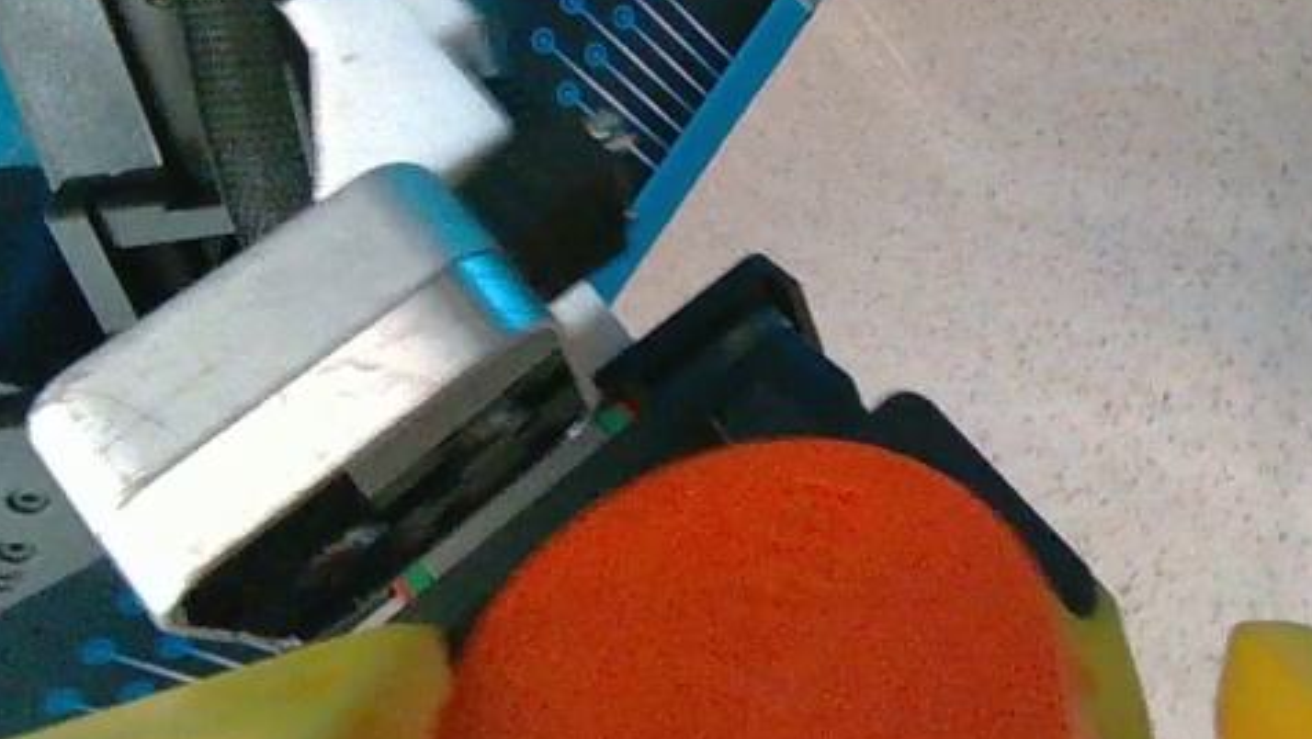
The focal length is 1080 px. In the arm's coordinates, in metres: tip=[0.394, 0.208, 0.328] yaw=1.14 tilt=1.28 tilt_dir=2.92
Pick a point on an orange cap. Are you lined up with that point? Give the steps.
Orange cap: pixel (770, 696)
Where the gripper would land if lowered vertically: (836, 679)
Error right in the picture ≈ 0.004 m
Error up in the picture ≈ -0.007 m
Picture right, in the arm's axes = (cos(yaw), sin(yaw)) = (cos(1.14), sin(1.14)) = (0.418, 0.909)
Picture up, in the arm's axes = (-sin(yaw), cos(yaw)) = (-0.909, 0.418)
Move = error right × picture right + error up × picture up = 0.004 × (0.418, 0.909) + (-0.007) × (-0.909, 0.418) = (0.008, 0.001) m
New position = tip + move = (0.394, 0.208) + (0.008, 0.001) = (0.402, 0.209) m
Distance to move = √(0.008² + 0.001²) = 0.008 m
Lined up (within 0.02 m)? 0.008 < 0.02, so yes
